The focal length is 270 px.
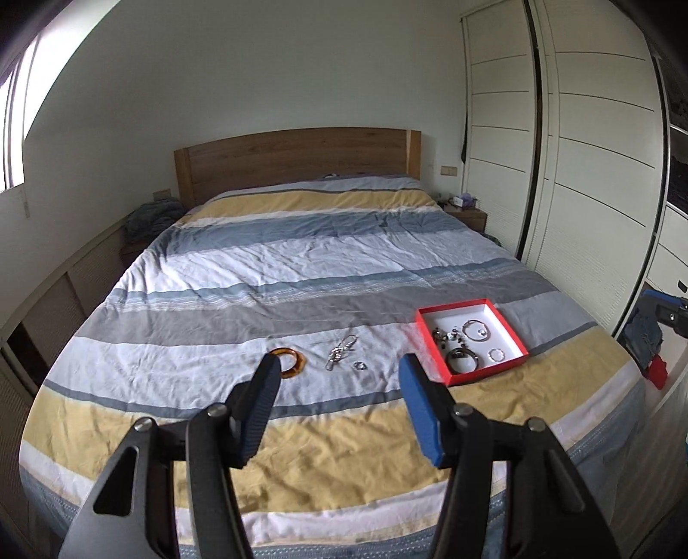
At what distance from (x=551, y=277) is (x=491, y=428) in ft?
5.83

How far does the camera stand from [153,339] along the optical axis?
21.29 inches

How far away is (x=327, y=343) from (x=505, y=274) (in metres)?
0.68

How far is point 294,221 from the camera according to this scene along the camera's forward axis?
1.26 metres

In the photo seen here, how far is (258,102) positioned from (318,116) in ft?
1.49

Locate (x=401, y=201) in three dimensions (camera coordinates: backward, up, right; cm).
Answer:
(-153.2, 54.4, 37.4)

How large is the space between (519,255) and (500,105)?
1140 millimetres

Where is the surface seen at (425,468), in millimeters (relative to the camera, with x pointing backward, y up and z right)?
(-315, -268, 128)

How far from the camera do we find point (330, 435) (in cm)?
37.6

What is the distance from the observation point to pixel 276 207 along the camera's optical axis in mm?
1407

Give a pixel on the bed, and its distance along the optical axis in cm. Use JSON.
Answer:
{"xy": [301, 258], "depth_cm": 92.0}

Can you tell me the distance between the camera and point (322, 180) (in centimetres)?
165.1

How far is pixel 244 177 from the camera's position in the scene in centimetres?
168.1

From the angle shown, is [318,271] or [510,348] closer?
[510,348]

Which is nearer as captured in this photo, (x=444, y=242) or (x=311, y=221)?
(x=444, y=242)

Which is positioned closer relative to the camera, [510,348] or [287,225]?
[510,348]

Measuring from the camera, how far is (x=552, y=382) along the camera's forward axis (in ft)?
1.34

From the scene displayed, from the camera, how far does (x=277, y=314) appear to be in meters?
0.64
